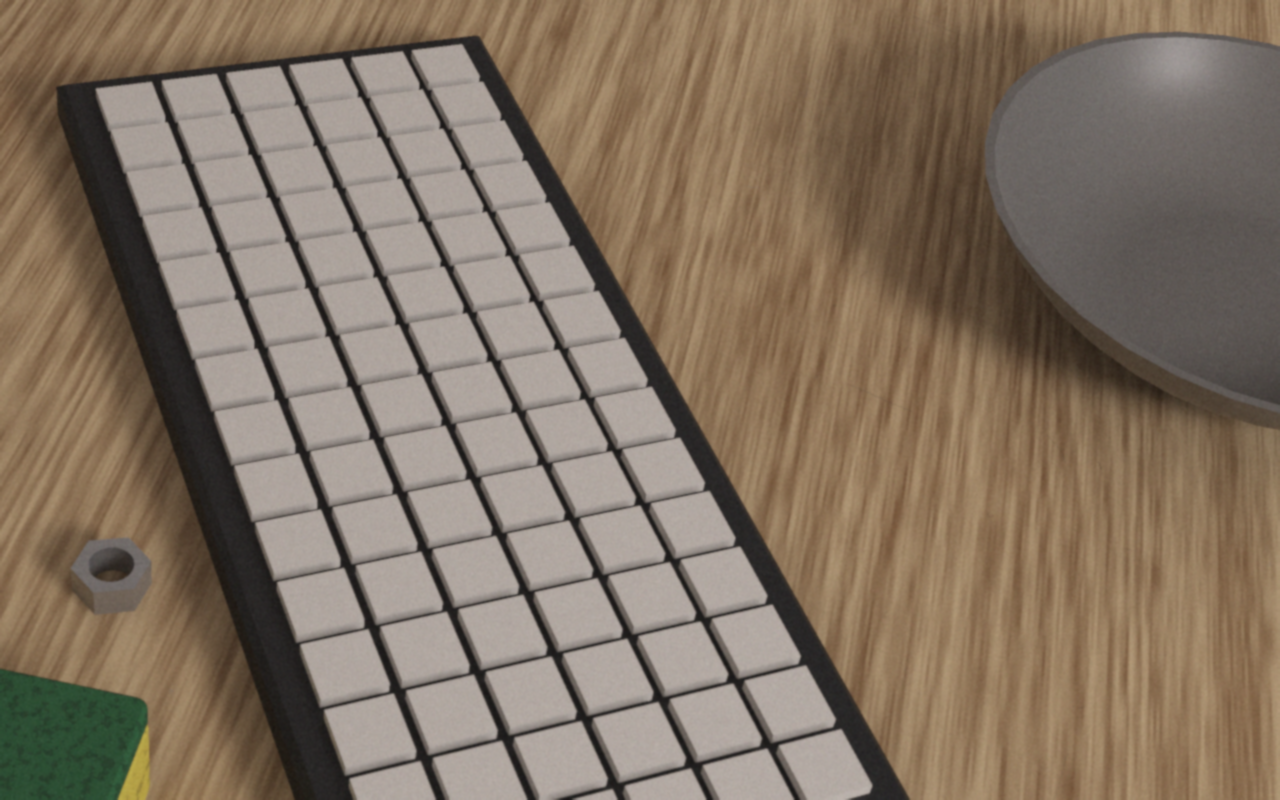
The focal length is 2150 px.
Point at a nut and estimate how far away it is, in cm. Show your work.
Location: (111, 560)
Edges: (71, 579), (151, 572)
Span in the image = √((151 − 71)² + (579 − 572)²) = 80 px
True span ≈ 1.8 cm
Distance from the camera = focal length × true span ÷ span in the image = 2150 × 1.8 ÷ 80 = 48.4 cm
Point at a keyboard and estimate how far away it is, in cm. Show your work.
Location: (445, 448)
Edges: (205, 539), (671, 378)
Span in the image = √((671 − 205)² + (539 − 378)²) = 493 px
True span ≈ 13.1 cm
Distance from the camera = focal length × true span ÷ span in the image = 2150 × 13.1 ÷ 493 = 57.1 cm
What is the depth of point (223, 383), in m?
0.541
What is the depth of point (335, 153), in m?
0.611
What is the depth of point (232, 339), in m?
0.553
